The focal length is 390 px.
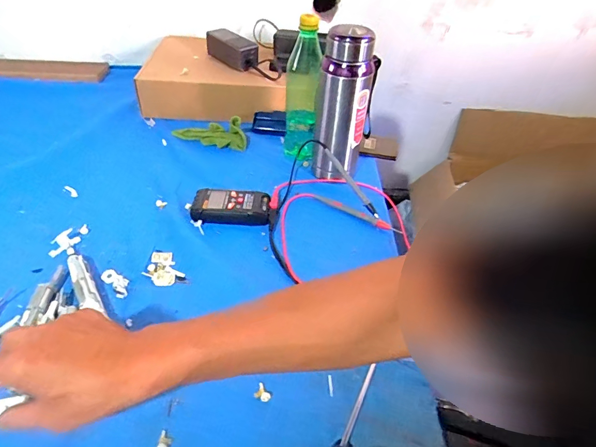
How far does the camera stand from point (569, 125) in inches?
40.57

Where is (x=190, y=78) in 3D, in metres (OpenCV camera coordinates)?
(-0.210, -0.285, 0.754)

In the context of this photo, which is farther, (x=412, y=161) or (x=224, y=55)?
(x=412, y=161)

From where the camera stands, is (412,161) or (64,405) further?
(412,161)

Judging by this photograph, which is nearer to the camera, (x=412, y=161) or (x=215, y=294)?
(x=215, y=294)

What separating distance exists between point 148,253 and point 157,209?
0.305 feet

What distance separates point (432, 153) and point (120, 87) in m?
0.843

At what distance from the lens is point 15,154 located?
2.189 feet

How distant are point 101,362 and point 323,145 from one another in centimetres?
44.2

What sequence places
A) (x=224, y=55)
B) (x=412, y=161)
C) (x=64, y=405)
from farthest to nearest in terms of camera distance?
(x=412, y=161) > (x=224, y=55) > (x=64, y=405)

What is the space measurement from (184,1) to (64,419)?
1.252m

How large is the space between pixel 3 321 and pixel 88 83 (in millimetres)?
610

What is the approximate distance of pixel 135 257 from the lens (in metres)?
0.519

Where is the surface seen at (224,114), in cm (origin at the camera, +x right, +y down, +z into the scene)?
(-15.2, -22.3, 79.4)

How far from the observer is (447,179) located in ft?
3.714

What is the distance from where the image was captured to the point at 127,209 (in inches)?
23.38

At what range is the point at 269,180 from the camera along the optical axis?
68.8cm

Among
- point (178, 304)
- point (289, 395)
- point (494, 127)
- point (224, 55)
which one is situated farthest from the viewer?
point (494, 127)

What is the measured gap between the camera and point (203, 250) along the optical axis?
53.6 centimetres

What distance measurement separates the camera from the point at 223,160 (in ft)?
2.316

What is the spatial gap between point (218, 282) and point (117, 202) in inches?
9.34

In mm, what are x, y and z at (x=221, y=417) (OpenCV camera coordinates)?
(-74, 187, 382)

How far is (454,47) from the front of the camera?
3.178 ft
